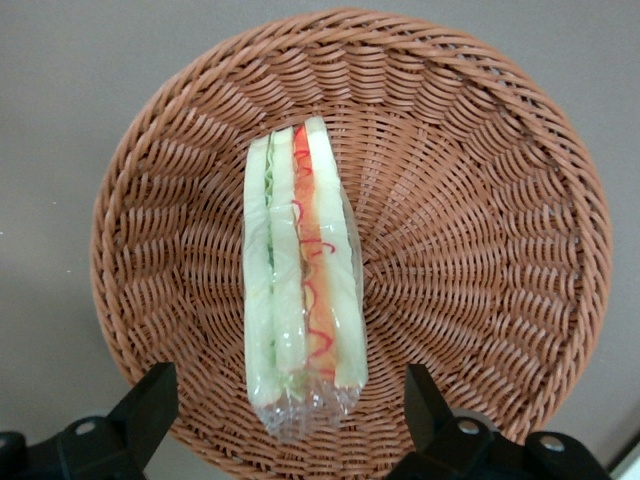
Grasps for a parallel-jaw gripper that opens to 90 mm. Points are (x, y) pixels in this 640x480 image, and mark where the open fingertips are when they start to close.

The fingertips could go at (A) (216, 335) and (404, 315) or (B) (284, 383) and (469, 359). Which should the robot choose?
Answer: A

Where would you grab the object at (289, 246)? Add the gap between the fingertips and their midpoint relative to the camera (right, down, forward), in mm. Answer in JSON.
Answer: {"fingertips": [[210, 317], [400, 292]], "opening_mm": 85, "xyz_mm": [-8, 26, 171]}

